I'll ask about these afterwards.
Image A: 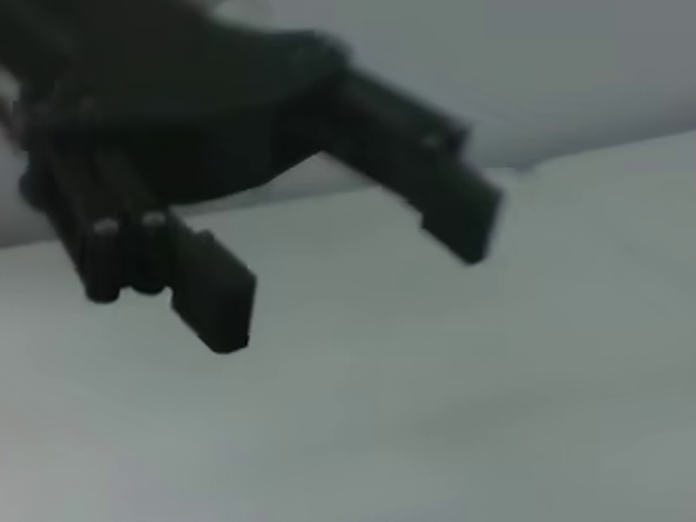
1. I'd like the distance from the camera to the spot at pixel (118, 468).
58 cm.
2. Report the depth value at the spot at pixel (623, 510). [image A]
53 cm.
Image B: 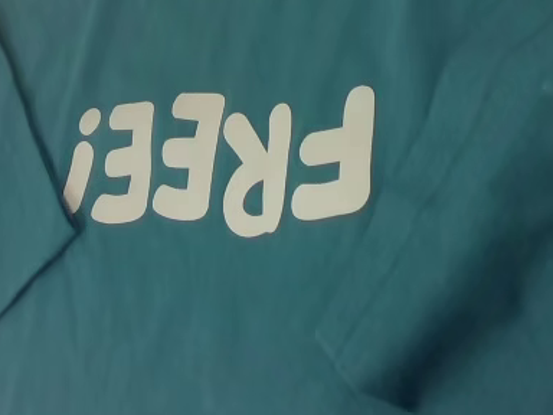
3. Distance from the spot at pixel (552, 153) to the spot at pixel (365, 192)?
7 cm.
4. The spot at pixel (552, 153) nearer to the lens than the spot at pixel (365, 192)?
Yes.
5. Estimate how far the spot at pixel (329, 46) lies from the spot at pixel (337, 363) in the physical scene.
12 cm.
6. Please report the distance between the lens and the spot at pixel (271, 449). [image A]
59 cm.
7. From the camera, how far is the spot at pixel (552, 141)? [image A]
94 cm.
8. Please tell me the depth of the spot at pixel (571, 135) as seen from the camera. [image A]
95 cm.
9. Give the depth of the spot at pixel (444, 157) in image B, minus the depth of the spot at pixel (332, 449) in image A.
-30 cm.
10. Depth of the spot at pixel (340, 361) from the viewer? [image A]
66 cm.
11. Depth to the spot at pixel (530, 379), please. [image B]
25 cm.
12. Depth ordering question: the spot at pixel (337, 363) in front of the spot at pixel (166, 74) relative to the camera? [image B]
Yes.
